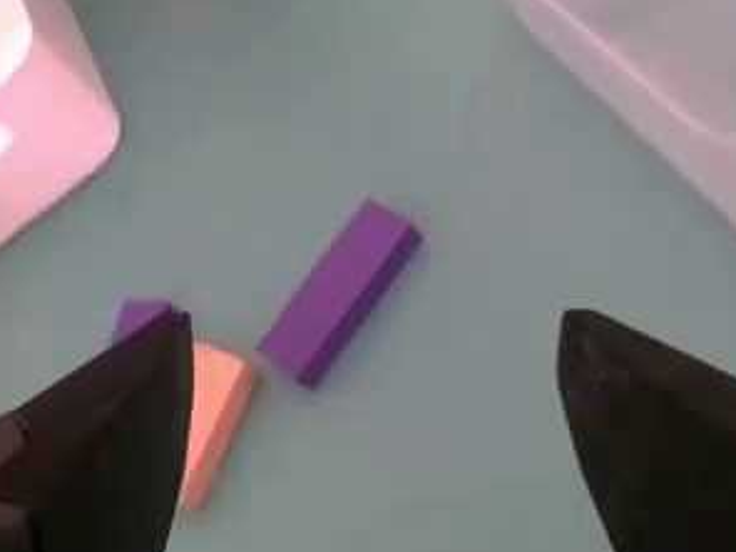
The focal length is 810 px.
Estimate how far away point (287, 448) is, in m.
0.301
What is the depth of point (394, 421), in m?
0.287
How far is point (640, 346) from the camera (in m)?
0.091
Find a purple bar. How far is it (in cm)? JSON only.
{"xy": [349, 279], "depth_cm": 30.0}
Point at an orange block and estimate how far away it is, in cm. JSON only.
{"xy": [222, 374], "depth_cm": 31.0}
